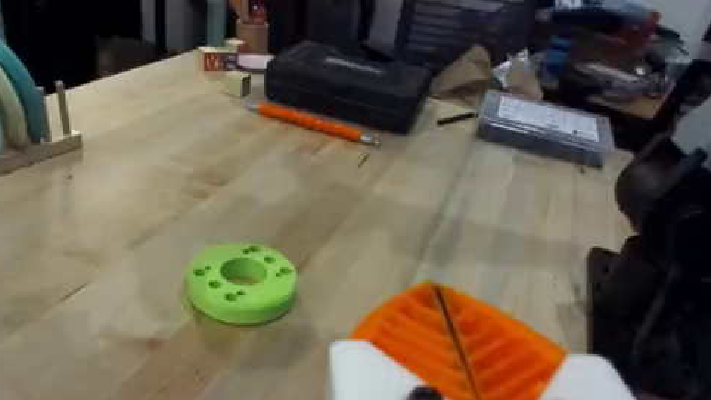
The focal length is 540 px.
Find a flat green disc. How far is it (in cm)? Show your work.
Position in the image: (241, 284)
Edges: (185, 284), (297, 284)
Apparent size = 297 - 185 = 112 px
True size ≈ 8.7 cm
Depth = focal length × true size / apparent size = 540 × 8.7 / 112 = 41.9 cm
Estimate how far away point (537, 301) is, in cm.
48.8
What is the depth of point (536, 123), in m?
0.856
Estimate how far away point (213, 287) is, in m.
0.417
